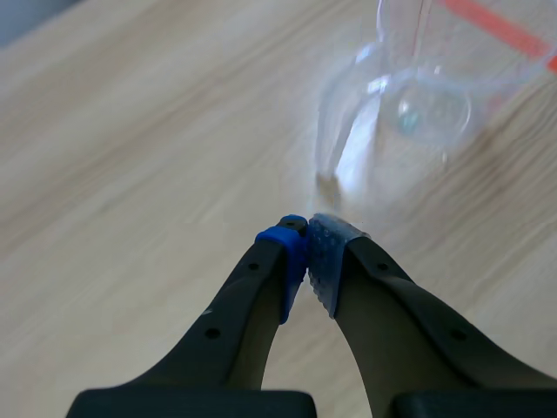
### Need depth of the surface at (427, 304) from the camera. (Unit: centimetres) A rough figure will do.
Roughly 8 centimetres

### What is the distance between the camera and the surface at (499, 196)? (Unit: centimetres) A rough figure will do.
Roughly 23 centimetres

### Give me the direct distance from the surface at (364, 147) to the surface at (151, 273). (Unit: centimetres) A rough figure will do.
Roughly 18 centimetres

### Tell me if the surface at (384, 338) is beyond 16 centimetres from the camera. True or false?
False

